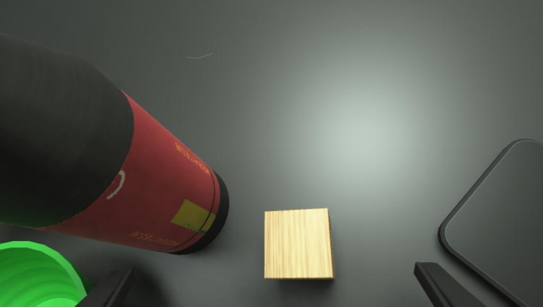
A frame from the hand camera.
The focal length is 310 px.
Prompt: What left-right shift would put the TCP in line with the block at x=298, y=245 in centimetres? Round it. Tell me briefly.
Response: Close to 1 centimetre right.

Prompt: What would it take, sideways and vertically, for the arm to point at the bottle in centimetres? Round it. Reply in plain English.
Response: 5 centimetres left and 5 centimetres up to line up with the bottle.

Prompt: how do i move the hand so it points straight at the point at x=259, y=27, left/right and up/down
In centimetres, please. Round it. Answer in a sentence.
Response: Shift it 1 centimetre left and 9 centimetres up.

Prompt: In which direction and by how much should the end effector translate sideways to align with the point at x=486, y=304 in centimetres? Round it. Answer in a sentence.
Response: It comes to 9 centimetres right.

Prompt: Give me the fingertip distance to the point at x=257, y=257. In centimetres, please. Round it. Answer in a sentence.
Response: Distance is 5 centimetres.

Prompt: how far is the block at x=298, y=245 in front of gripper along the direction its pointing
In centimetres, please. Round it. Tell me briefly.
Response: 2 centimetres more.

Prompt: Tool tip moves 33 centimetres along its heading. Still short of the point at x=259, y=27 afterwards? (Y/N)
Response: N

